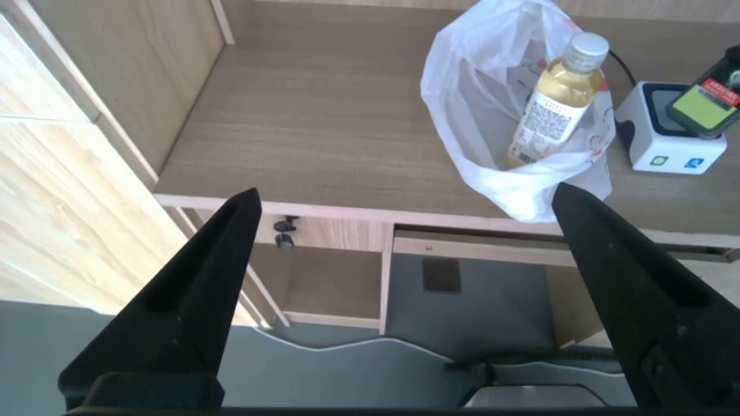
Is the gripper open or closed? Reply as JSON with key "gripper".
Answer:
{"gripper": "open"}
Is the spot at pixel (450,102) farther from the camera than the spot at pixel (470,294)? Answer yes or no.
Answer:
No
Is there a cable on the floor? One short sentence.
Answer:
Yes, a pale cable runs along the floor.
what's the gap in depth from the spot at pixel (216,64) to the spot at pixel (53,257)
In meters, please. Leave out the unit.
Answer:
0.099
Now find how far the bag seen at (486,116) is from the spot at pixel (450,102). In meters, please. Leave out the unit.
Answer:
0.057
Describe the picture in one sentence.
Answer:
Two black gripper fingers reach toward a wooden counter holding a white plastic bag with a bottle of yellowish liquid and a small white device, with open shelving and a grey floor below.
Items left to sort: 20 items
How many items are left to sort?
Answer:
20 items
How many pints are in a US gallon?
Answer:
8 pints
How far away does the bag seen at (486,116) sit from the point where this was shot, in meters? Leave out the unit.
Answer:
0.565
